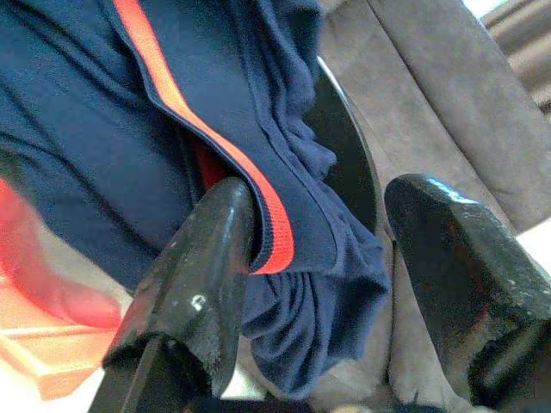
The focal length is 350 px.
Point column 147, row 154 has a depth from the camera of 10.5 centimeters.
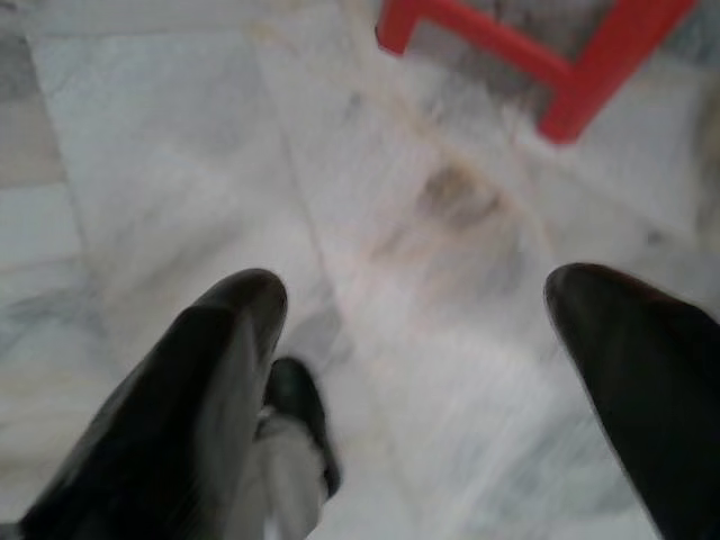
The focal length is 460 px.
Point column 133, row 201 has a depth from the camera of 66.3 centimeters.
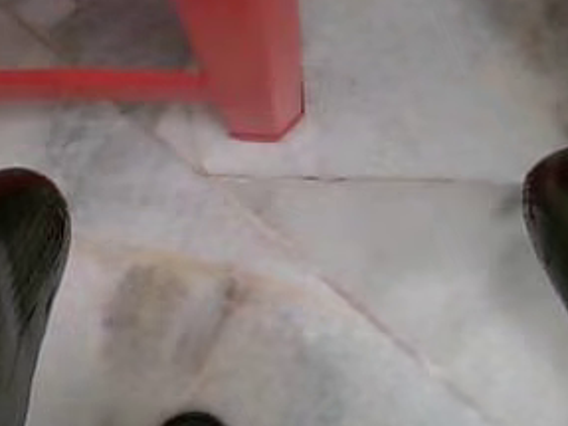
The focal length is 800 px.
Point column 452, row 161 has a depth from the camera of 66.1 centimeters.
